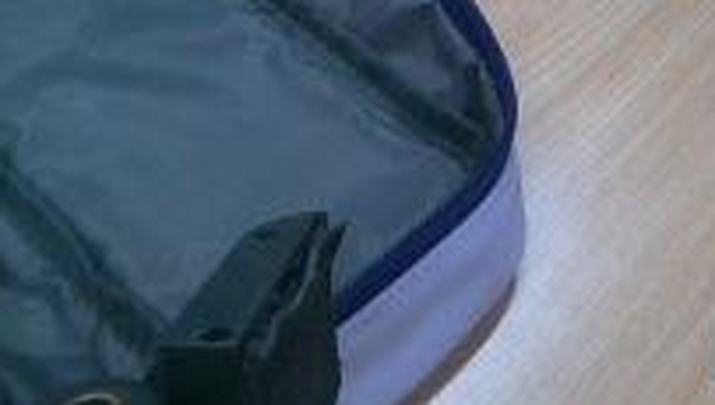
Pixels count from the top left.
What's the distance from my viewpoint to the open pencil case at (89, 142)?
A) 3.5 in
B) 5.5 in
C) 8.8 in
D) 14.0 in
C
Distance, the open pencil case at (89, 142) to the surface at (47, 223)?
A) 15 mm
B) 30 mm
B
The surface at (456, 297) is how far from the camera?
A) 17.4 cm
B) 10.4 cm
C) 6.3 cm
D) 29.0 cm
A
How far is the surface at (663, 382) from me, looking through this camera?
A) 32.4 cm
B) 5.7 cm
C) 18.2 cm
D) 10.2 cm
C
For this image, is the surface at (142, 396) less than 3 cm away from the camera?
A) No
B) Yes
A
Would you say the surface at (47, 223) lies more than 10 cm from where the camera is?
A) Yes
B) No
A
